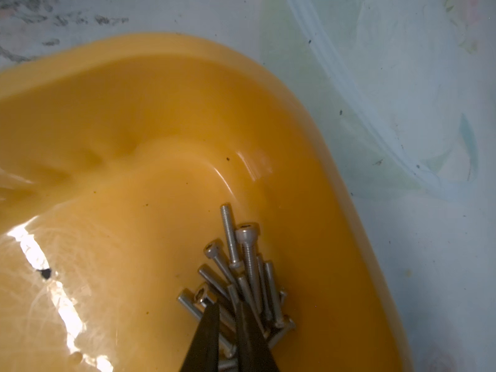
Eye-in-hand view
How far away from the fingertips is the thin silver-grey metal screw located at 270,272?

40 mm

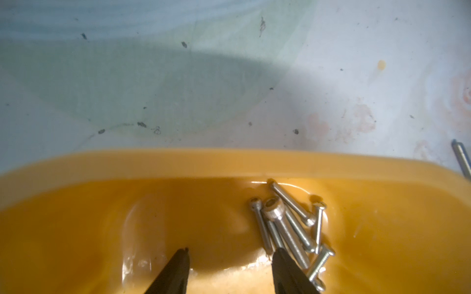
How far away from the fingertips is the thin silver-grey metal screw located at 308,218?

50 mm

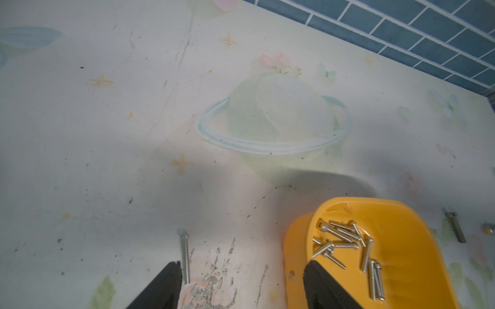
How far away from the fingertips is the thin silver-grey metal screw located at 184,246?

105 mm

